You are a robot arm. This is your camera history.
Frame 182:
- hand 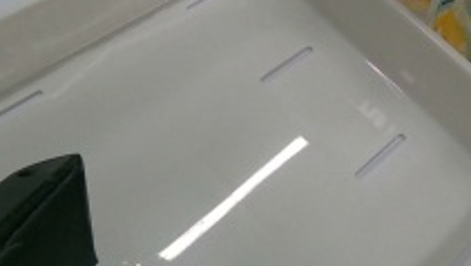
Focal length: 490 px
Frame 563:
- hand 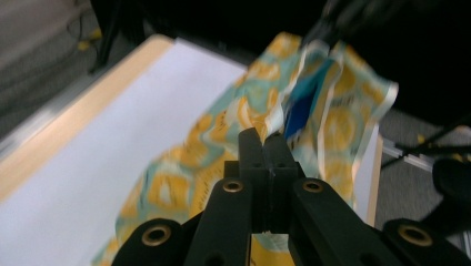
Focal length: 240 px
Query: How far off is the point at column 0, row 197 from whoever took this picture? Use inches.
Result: Close to 13.7 in.
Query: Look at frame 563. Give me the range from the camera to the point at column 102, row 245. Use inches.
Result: Approximately 12.9 in.
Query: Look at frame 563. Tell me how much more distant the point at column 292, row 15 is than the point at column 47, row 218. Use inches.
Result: The point at column 292, row 15 is farther by 32.4 in.
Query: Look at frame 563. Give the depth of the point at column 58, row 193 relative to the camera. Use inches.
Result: Maybe 13.9 in.
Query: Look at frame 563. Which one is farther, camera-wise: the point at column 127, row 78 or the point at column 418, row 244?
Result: The point at column 127, row 78 is further.
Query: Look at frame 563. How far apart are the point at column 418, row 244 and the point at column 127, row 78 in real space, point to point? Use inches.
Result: Around 21.3 in.
